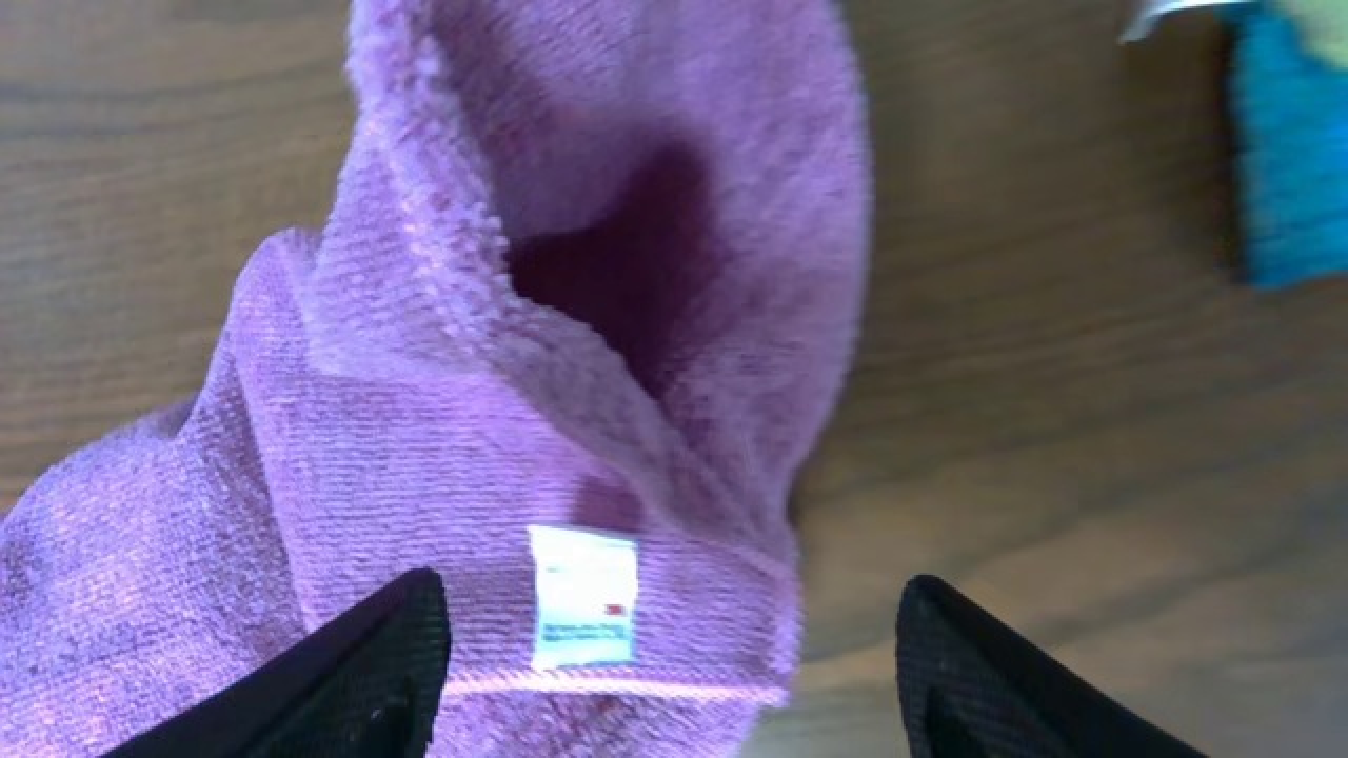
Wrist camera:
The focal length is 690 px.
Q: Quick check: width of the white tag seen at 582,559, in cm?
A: Close to 2.1 centimeters.
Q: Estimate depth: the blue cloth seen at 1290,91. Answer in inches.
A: That's 6.5 inches.
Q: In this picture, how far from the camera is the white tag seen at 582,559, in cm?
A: I'd estimate 14.4 centimeters.
